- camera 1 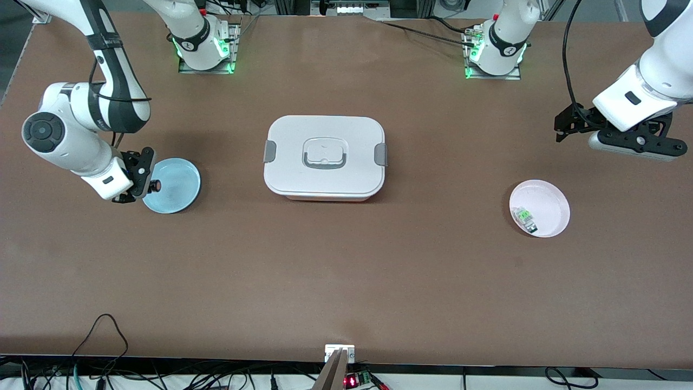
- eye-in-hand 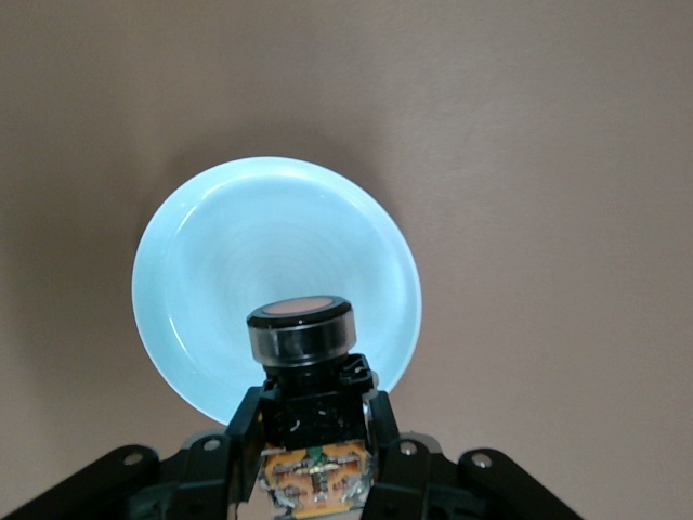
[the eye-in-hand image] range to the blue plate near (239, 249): 27.2 centimetres.
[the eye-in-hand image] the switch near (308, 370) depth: 13.9 centimetres.
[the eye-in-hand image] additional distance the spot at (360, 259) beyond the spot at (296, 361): 13.0 centimetres.
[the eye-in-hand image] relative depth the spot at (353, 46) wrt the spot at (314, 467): 11.1 centimetres.
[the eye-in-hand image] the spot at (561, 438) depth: 29.2 centimetres.
